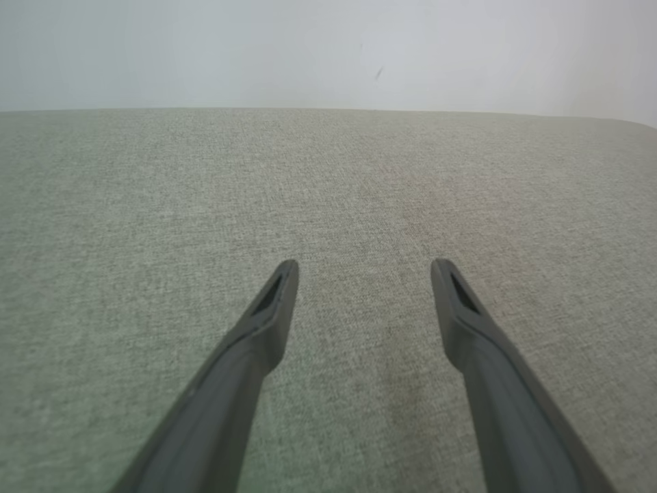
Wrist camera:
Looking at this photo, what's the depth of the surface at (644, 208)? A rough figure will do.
Estimated at 21 centimetres.
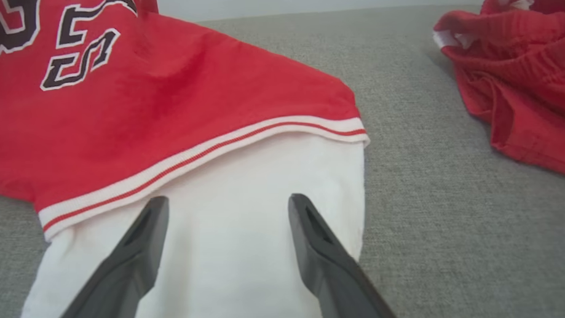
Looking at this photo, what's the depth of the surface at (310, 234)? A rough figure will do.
Estimated at 9 centimetres.
